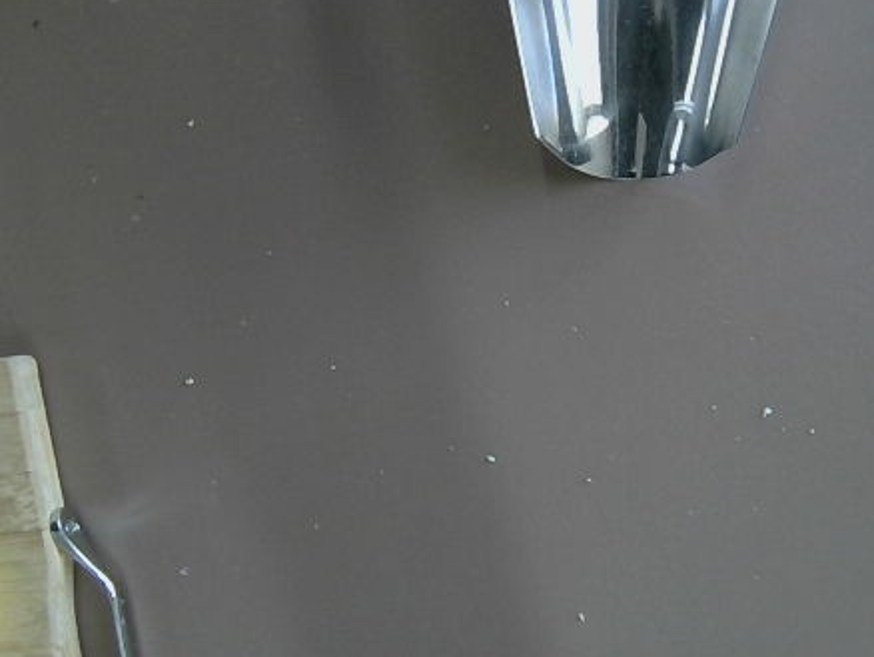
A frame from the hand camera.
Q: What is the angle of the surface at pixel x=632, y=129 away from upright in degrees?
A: ~79°
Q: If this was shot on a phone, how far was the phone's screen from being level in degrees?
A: ~11°
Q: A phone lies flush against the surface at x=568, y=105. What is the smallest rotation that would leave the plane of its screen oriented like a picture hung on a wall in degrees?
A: ~65°
